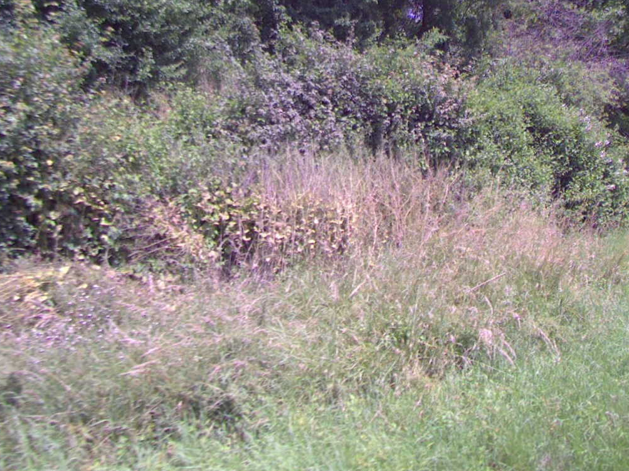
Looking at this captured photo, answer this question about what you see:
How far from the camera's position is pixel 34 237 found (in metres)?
5.70

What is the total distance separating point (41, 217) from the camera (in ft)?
18.5

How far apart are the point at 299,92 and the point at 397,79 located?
1430mm

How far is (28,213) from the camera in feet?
18.8

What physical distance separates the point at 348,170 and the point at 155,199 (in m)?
2.57

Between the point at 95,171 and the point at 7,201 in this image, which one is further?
the point at 95,171

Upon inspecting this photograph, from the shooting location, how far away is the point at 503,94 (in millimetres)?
10792

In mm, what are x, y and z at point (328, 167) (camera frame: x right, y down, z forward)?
(175, -810, 7666)

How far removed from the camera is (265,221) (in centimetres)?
636

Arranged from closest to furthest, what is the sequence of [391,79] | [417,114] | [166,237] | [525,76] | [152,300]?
[152,300] → [166,237] → [391,79] → [417,114] → [525,76]

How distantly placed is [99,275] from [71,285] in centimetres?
53

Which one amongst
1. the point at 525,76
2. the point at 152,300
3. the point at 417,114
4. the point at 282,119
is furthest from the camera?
the point at 525,76

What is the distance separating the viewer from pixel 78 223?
590 cm

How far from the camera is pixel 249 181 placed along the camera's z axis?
6.91 meters

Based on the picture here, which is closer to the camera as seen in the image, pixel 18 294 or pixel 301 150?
pixel 18 294

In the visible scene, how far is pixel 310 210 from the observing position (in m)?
6.87

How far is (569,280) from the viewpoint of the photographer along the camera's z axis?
26.2 ft

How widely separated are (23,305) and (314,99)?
14.5 ft

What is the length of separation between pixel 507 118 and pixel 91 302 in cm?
739

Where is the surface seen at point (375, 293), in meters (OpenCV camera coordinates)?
(0.57, 0.52, 5.85)

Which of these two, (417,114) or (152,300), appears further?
(417,114)

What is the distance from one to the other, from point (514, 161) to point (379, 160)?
3.06 m

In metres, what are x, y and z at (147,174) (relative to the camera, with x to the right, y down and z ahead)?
(-1.68, -0.59, 6.33)
